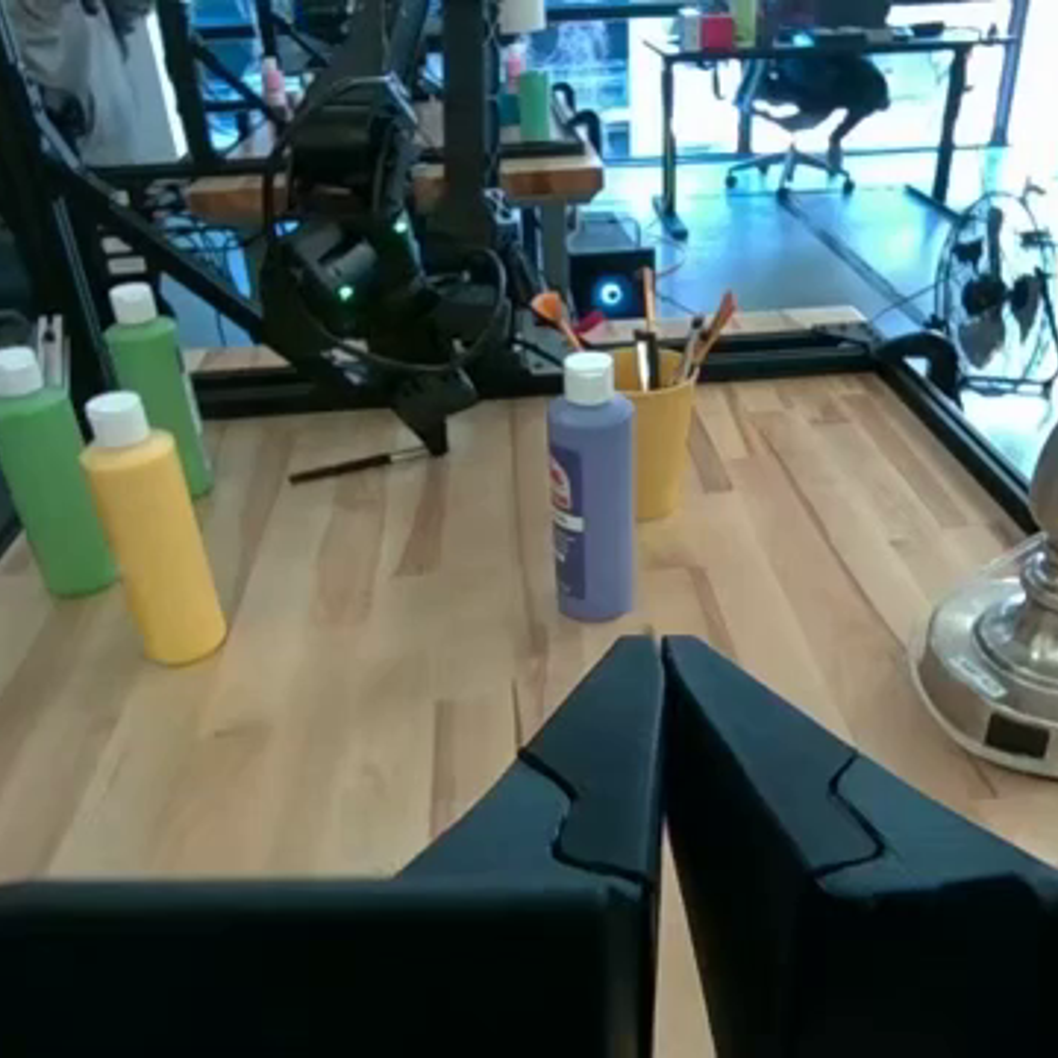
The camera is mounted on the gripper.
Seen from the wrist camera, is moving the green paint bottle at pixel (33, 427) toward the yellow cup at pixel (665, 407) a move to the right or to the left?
right
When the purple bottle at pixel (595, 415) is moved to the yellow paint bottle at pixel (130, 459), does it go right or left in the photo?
left
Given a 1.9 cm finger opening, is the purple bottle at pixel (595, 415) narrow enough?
No
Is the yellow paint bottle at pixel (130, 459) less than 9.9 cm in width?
Yes
